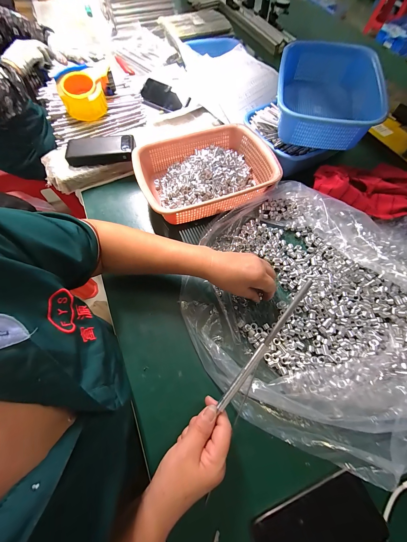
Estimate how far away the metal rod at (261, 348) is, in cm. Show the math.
Endpoints: (312, 281), (217, 412)
True size ≈ 20.6 cm
Apparent size = √((312 - 217)² + (412 - 281)²) = 162 px
Focal length ≈ 210 px
Distance = focal length · true size / apparent size = 210 · 20.6 / 162 = 26.7 cm
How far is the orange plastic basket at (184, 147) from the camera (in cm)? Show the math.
Endpoints: (141, 190), (274, 154)
True size ≈ 31.5 cm
Apparent size = √((274 - 141)² + (190 - 154)²) = 138 px
Distance = focal length · true size / apparent size = 210 · 31.5 / 138 = 47.9 cm
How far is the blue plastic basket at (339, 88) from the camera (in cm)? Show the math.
Endpoints: (277, 95), (387, 95)
True size ≈ 24.7 cm
Apparent size = 387 - 277 = 110 px
Distance = focal length · true size / apparent size = 210 · 24.7 / 110 = 47.2 cm
